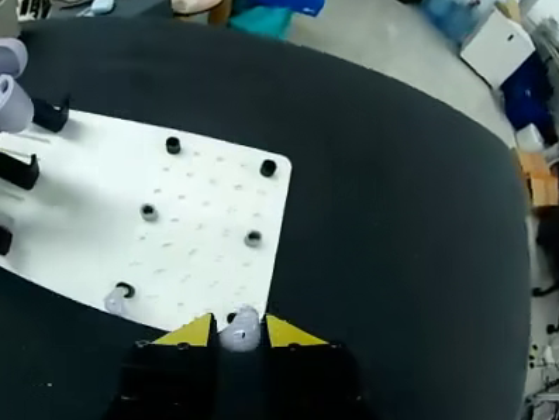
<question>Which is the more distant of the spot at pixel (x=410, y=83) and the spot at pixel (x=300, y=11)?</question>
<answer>spot at pixel (x=410, y=83)</answer>
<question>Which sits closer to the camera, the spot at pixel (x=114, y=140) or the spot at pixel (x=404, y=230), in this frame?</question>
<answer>spot at pixel (x=114, y=140)</answer>
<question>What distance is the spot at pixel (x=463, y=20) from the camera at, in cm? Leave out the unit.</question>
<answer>188.8</answer>
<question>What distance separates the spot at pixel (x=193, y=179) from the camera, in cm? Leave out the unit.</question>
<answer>22.7</answer>
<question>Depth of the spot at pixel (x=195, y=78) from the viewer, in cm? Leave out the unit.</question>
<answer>27.5</answer>
